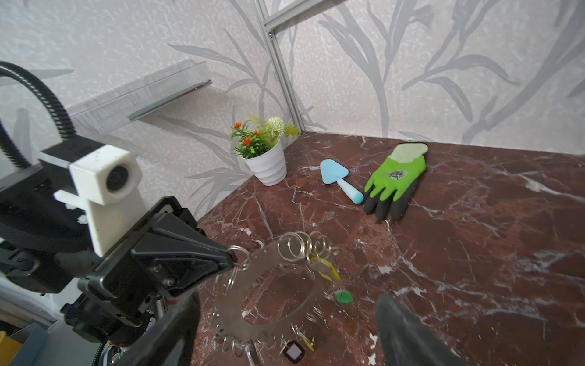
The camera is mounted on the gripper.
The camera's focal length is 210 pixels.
Range to point <496, 123>? Use centimetres. Just the number.
Answer: 44.7
What is the depth value of point <79, 346>? Use centimetres. Just the number.
Answer: 46.8
Is the gap between the camera and point <448, 140> smaller than 100 centimetres? Answer yes or no.
Answer: yes
Does point <194, 78> fall at a range of less than 45 centimetres from the camera? Answer yes or no.
Answer: no
